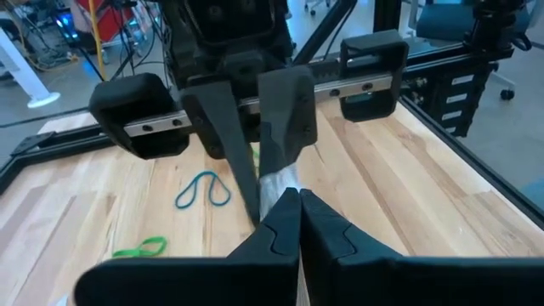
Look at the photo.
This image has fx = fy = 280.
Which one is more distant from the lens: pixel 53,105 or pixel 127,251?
It would be pixel 53,105.
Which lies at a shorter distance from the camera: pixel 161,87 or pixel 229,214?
The nearer one is pixel 161,87.
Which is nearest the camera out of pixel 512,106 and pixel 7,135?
Pixel 512,106 is the nearer one.
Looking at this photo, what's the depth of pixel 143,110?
I'd estimate 17.7 cm.
